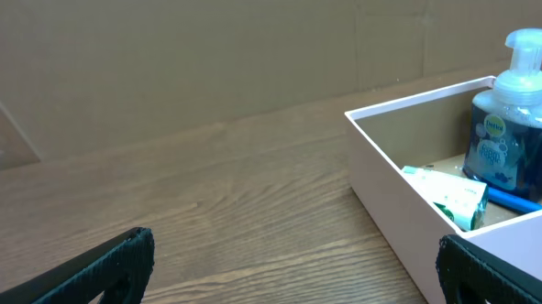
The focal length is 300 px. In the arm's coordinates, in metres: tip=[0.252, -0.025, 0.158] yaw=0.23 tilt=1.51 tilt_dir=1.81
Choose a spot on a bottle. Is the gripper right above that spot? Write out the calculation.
Bottle: at (518, 120)
Spot straight below the gripper: below the picture
Error right in the picture: about 0.198 m
Error up in the picture: about 0.179 m
Picture right, in the arm's axes = (cos(yaw), sin(yaw)) = (cos(0.23), sin(0.23)) = (0.974, 0.228)
Picture up, in the arm's axes = (-sin(yaw), cos(yaw)) = (-0.228, 0.974)
Move = error right * picture right + error up * picture up = 0.198 * (0.974, 0.228) + 0.179 * (-0.228, 0.974) = (0.152, 0.219) m
Goal = tip + move = (0.252, -0.025) + (0.152, 0.219) = (0.404, 0.194) m
Length of the move = sqrt(0.152^2 + 0.219^2) = 0.267 m
Lined up (within 0.02 m)? 0.267 >= 0.02, so no
